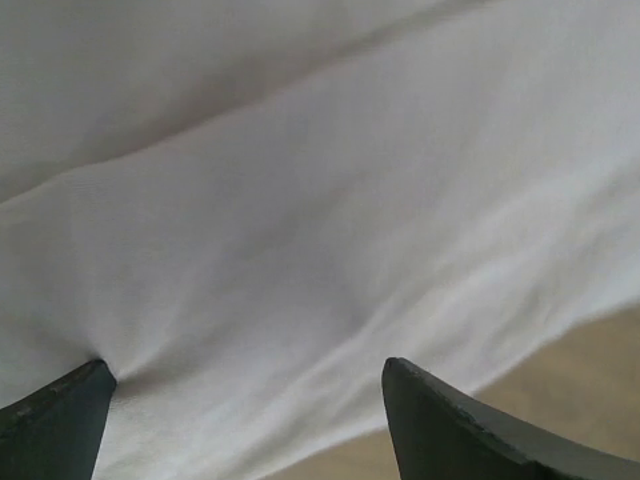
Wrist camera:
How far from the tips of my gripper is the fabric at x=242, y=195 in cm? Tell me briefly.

4.9 centimeters.

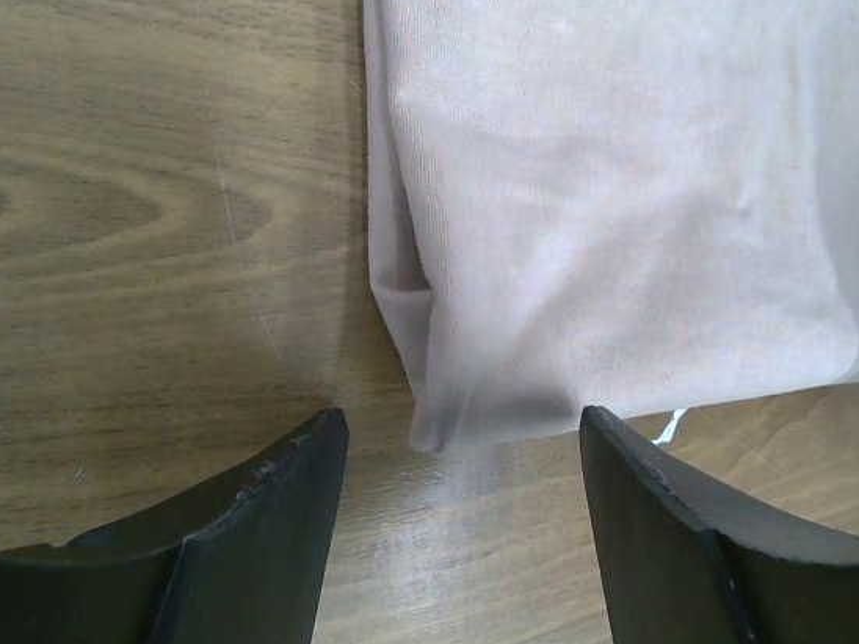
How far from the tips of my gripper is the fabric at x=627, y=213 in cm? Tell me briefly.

8.1 centimeters.

